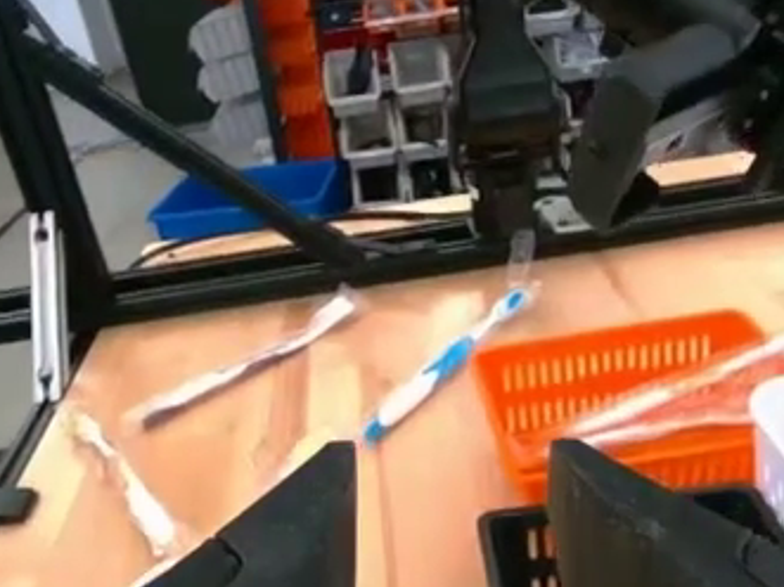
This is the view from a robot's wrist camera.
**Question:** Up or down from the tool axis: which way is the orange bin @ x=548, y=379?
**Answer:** down

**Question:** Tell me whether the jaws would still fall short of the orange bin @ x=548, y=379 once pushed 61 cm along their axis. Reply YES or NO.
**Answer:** NO

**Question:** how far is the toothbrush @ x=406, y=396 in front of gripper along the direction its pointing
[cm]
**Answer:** approx. 33.9 cm

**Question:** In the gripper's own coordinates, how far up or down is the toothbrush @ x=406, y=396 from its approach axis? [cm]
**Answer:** 14.6 cm down

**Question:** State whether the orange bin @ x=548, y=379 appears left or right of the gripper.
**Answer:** right

